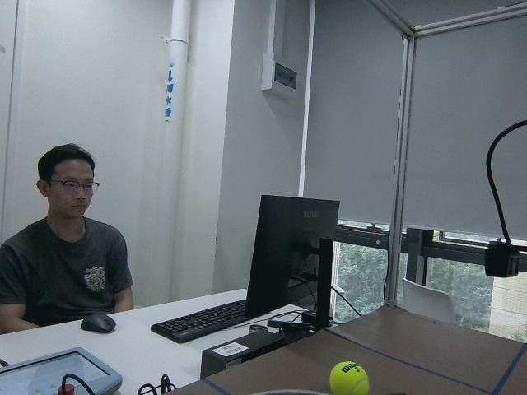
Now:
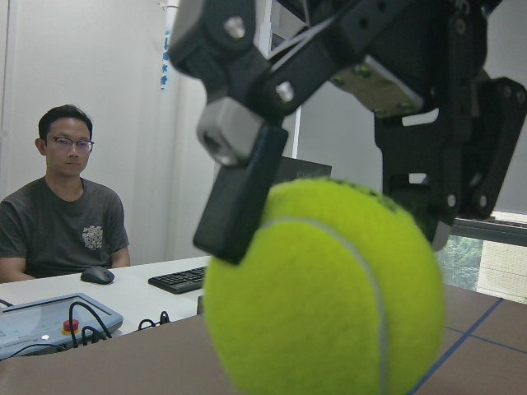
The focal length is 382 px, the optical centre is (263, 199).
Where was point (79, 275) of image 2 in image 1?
[79, 322]
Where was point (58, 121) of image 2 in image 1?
[62, 163]
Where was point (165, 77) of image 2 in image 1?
[169, 109]
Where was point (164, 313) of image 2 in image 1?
[165, 377]
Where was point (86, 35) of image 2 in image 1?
[91, 71]
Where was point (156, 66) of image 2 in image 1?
[160, 98]
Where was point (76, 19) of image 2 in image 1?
[81, 56]
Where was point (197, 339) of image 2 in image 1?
out of view
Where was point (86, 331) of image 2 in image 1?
out of view
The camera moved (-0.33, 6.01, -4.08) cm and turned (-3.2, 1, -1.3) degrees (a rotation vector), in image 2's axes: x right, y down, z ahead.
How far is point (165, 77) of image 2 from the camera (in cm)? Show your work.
Same point in image 1: (169, 109)
Lens distortion: small
Corrected for the turn = (169, 109) rotated by (3.2, -1, 1.3) degrees = (163, 83)
Disparity in y = 83 − 77 = 6 px, too small to triangulate
Depth by eye ≈ 257.2 cm
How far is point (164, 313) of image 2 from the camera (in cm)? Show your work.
Same point in image 1: (165, 377)
Lens distortion: small
Corrected for the turn = (165, 377) rotated by (3.2, -1, 1.3) degrees = (157, 350)
Disparity in y = 350 − 313 = 37 px
Pixels from centre = 350 − 199 = 151 px
Depth = (focal length × move down − pixels from centre × move ahead) / disparity = (382 × 6.01 − 151 × (-4.08)) / 37 = (2295.82 − (-616.08)) / 37 = 2911.9 / 37 = 78.7 cm
